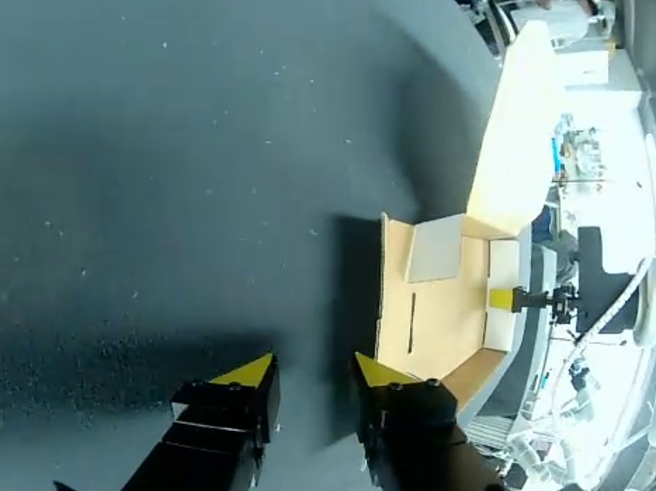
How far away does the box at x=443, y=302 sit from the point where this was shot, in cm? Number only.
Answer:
23.9
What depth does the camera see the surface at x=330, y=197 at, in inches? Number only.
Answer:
5.8
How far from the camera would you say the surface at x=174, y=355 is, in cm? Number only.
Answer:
9.4
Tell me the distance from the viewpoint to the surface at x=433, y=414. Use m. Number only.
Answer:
0.071
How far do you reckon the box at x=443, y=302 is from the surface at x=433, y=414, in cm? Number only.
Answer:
18.1
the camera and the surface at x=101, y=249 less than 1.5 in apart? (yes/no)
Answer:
no
